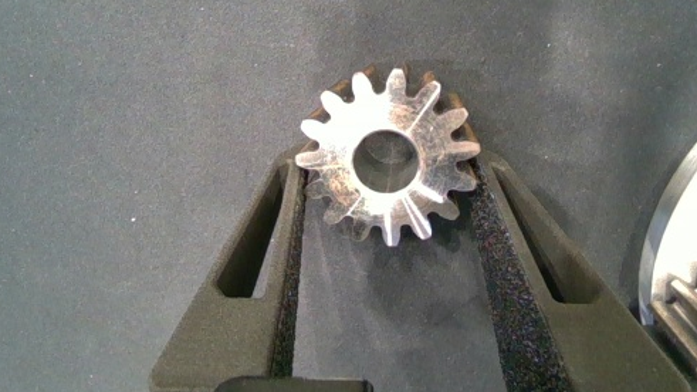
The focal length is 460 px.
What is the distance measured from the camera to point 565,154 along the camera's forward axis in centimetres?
12.4

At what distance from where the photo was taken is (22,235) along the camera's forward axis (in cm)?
15.8

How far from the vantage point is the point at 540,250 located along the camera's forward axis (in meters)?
0.094

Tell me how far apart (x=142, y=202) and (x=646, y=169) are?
148 mm

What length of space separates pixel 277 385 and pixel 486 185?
67mm

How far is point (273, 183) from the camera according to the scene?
0.350ft

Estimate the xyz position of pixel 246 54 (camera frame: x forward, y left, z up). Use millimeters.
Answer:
(126, 29, 39)

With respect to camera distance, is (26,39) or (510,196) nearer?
(510,196)

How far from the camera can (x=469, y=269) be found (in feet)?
0.458

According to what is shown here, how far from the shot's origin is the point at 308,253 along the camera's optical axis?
0.145 metres

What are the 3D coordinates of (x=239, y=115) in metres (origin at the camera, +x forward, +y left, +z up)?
(0.133, 0.032, 0.023)

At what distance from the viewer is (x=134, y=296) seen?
0.525 feet

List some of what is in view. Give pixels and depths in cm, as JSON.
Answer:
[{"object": "smaller gear", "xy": [388, 158], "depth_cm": 12.2}]

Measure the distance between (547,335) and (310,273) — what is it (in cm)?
8.7

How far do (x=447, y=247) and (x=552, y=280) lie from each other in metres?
0.050

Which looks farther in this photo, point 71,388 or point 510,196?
point 71,388

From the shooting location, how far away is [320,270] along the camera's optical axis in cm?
14.7
